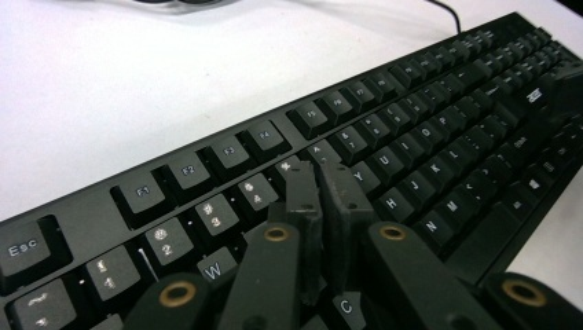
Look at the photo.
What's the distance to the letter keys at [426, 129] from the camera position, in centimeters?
Its depth is about 16.9 centimeters.
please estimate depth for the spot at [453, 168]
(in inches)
Approximately 6.3 inches.
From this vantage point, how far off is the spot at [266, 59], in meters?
About 0.201 meters.
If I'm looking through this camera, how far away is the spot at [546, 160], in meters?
The depth is 0.183 meters.
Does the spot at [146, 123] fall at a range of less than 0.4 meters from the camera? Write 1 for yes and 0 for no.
1
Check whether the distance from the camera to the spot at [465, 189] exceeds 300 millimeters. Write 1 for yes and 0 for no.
0
